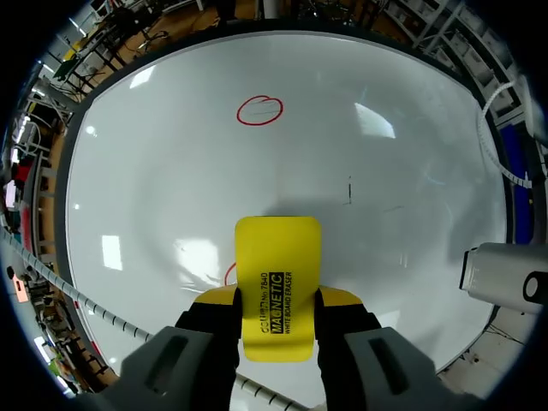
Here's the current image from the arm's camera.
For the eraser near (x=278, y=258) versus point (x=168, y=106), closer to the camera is the eraser near (x=278, y=258).
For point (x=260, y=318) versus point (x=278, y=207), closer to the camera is point (x=260, y=318).
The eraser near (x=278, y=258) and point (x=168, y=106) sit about 20.0 cm from each other.
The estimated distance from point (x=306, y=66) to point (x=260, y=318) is 23.5 cm.
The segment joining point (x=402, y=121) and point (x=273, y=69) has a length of 15.4 cm.
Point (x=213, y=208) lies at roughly 14.4 cm from the camera.
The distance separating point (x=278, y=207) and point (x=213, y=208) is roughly 5.4 cm.
